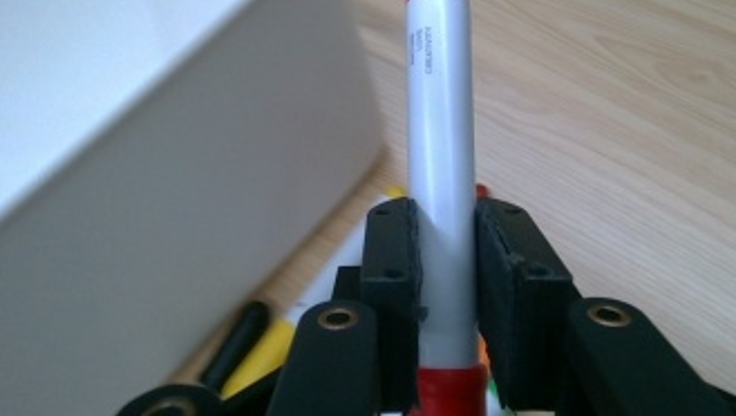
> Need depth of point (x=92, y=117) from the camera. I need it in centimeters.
31.3 cm.
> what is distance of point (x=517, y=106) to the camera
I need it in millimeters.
Its depth is about 276 mm.
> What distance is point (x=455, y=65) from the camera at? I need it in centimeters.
Around 10.2 cm.
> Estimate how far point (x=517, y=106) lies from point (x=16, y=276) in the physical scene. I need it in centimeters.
Close to 24.1 cm.
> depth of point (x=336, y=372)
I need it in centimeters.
Its depth is about 6.1 cm.
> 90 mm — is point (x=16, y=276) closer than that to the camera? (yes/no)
No.
